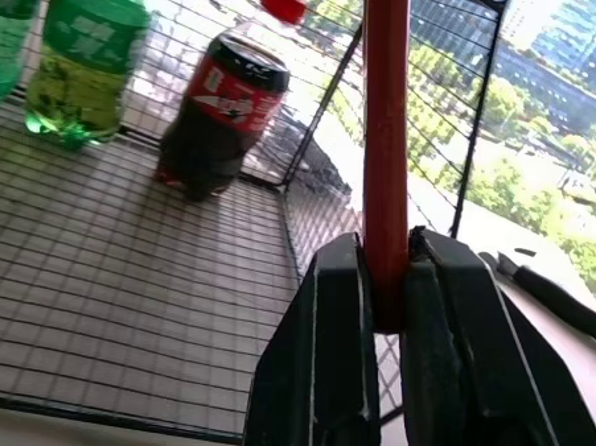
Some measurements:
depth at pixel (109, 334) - 24.1 cm
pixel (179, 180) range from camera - 36.8 cm
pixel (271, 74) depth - 33.4 cm
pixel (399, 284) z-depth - 8.4 cm
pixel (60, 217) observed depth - 29.3 cm
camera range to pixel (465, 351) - 6.3 cm
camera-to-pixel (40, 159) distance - 32.9 cm
